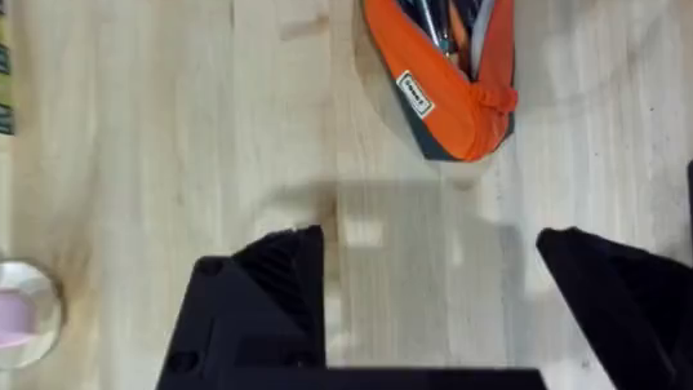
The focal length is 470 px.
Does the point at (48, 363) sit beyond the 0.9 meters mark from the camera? No.
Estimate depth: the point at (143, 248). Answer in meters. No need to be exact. 0.43
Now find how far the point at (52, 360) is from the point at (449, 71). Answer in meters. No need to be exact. 0.44
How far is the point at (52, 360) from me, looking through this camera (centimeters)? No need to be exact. 43
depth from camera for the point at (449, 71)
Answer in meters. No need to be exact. 0.33
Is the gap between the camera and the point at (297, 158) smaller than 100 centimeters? Yes.
